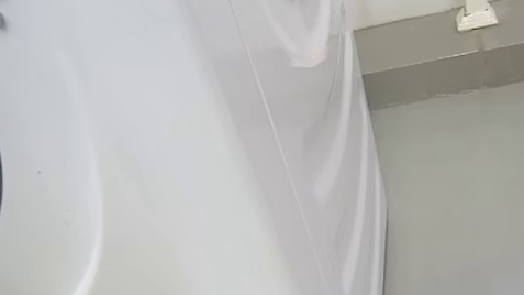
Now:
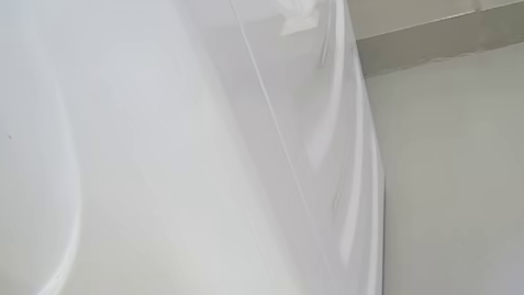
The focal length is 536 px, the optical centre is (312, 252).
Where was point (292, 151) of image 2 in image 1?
[299, 189]
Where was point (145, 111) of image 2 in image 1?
[167, 154]
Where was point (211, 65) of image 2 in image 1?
[229, 116]
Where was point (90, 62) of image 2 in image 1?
[119, 109]
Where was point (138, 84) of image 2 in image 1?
[162, 130]
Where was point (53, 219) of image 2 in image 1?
[73, 246]
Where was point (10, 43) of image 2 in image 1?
[45, 88]
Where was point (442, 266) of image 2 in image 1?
out of view
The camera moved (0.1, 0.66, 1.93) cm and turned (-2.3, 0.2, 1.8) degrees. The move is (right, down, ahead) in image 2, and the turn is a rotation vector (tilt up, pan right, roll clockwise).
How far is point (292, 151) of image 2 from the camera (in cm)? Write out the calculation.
Match in image 1: (299, 189)
Lens distortion: small
Without the rotation = (299, 189) rotated by (2.3, -0.2, -1.8) degrees = (295, 168)
Shift in y = 168 − 151 = 17 px
Pixels from centre = 168 − 252 = -84 px
Depth = (focal length × move down − pixels from centre × move ahead) ÷ shift = (536 × 0.66 − (-84) × 1.93) ÷ 17 = (353.76 − (-162.12)) ÷ 17 = 515.88 ÷ 17 = 30.3 cm
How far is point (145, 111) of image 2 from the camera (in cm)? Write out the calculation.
Match in image 1: (167, 154)
Lens distortion: small
Without the rotation = (167, 154) rotated by (2.3, -0.2, -1.8) degrees = (160, 136)
Shift in y = 136 − 111 = 25 px
Pixels from centre = 136 − 252 = -116 px
Depth = (focal length × move down − pixels from centre × move ahead) ÷ shift = (536 × 0.66 − (-116) × 1.93) ÷ 25 = (353.76 − (-223.88)) ÷ 25 = 577.64 ÷ 25 = 23.1 cm
